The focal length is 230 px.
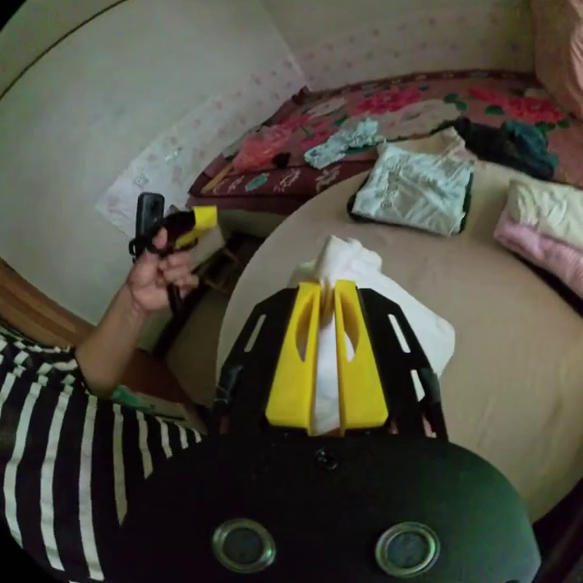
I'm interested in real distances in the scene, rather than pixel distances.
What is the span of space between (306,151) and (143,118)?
1.766 m

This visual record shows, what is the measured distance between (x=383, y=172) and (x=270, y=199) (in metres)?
0.843

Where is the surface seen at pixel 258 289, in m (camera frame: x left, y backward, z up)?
(0.114, -0.785, 0.007)

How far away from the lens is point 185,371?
7.180 ft

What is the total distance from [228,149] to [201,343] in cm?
208.0

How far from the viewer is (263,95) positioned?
7.360 feet

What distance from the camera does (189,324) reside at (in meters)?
2.520

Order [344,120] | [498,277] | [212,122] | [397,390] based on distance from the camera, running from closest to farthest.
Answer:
[397,390] < [498,277] < [344,120] < [212,122]

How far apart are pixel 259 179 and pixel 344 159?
0.661m

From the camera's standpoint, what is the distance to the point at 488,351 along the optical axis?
1.114 ft

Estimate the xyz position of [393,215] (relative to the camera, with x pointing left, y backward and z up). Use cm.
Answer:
(-28.9, -59.7, 21.9)

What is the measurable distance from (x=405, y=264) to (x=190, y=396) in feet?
7.244

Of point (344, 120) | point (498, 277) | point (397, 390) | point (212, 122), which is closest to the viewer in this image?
point (397, 390)

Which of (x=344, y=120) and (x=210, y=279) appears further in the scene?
(x=210, y=279)

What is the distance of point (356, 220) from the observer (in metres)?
0.703

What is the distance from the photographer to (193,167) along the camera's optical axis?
2155 mm

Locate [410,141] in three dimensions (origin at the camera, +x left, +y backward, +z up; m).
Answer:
(-0.551, -0.874, 0.726)

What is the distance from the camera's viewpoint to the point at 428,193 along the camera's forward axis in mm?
527

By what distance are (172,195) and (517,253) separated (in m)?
2.662

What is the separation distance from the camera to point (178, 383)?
2.129m

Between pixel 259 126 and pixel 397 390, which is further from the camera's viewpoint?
pixel 259 126

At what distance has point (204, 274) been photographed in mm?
2124

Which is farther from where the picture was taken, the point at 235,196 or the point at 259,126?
the point at 259,126
